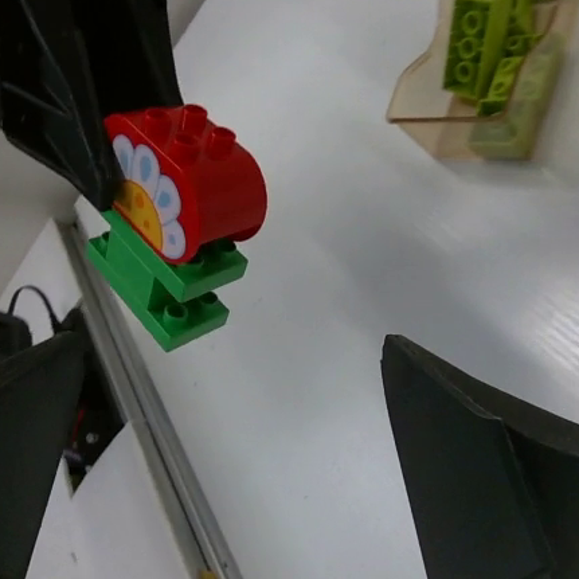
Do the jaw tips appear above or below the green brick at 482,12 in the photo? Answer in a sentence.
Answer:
In the photo, the jaw tips are below the green brick at 482,12.
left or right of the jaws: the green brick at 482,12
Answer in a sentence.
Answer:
Relative to the end effector, the green brick at 482,12 falls on the right.
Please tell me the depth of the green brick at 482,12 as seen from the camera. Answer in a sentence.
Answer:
The depth at the green brick at 482,12 is 13.3 inches.
